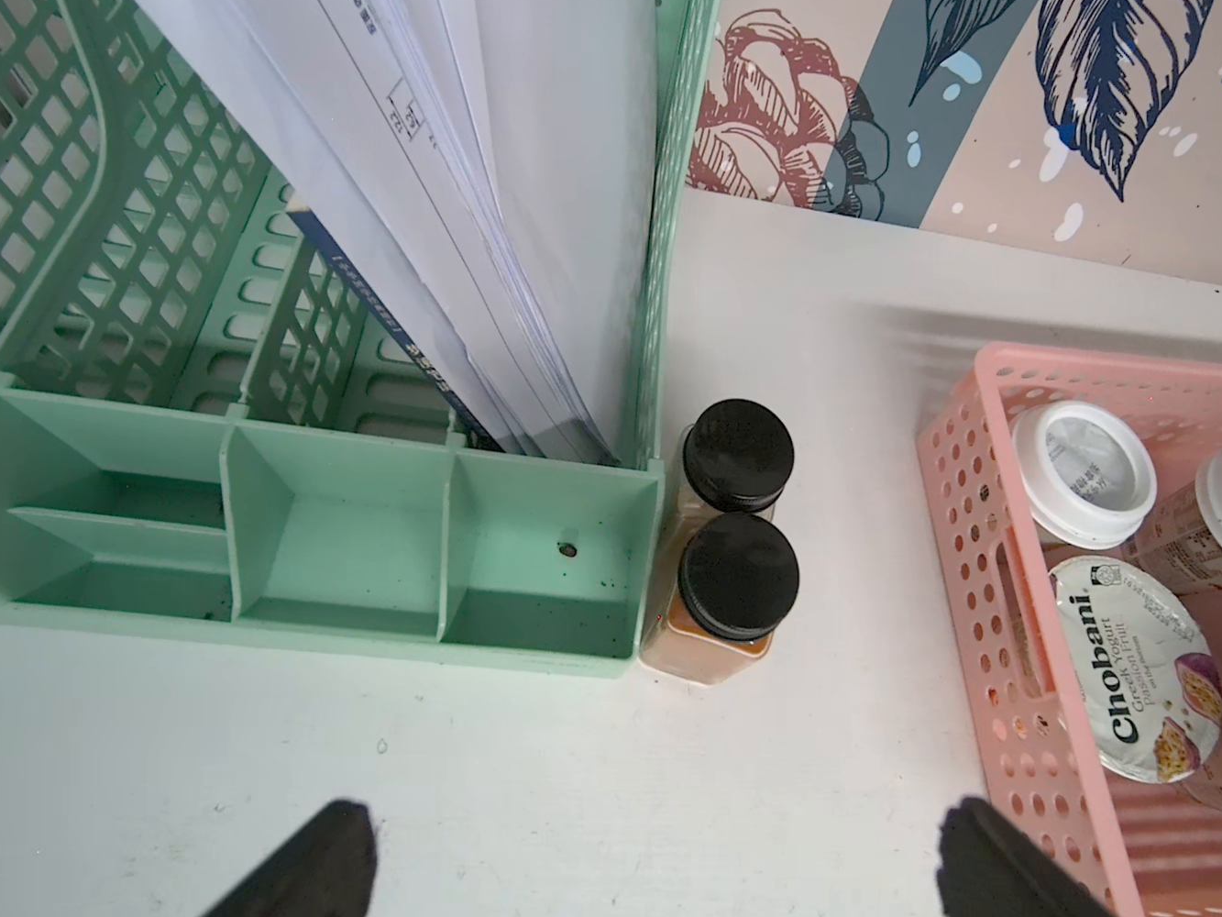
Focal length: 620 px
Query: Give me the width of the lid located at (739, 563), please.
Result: around 4.2 cm
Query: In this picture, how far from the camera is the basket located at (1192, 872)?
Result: around 30.8 cm
